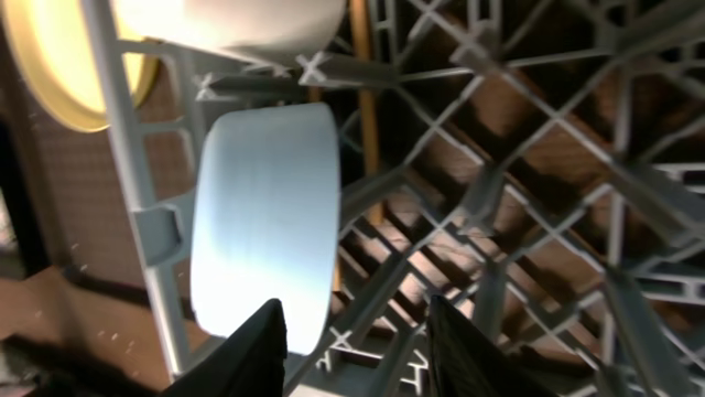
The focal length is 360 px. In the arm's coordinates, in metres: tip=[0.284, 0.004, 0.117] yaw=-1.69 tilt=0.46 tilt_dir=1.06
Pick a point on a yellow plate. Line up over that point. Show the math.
Yellow plate: at (45, 25)
Where the gripper would land: (435, 215)
Gap right in the picture: about -0.364 m
Gap up in the picture: about 0.125 m
Picture right, in the arm's axes = (cos(yaw), sin(yaw)) = (cos(-1.69), sin(-1.69)) = (-0.119, -0.993)
Picture up, in the arm's axes = (-sin(yaw), cos(yaw)) = (0.993, -0.119)
Move = gap right * picture right + gap up * picture up = -0.364 * (-0.119, -0.993) + 0.125 * (0.993, -0.119) = (0.167, 0.347) m
New position = tip + move = (0.284, 0.004) + (0.167, 0.347) = (0.451, 0.351) m
Distance to move = sqrt(0.167^2 + 0.347^2) = 0.385 m
Lined up before the move (within 0.02 m)? 0.385 >= 0.02, so no
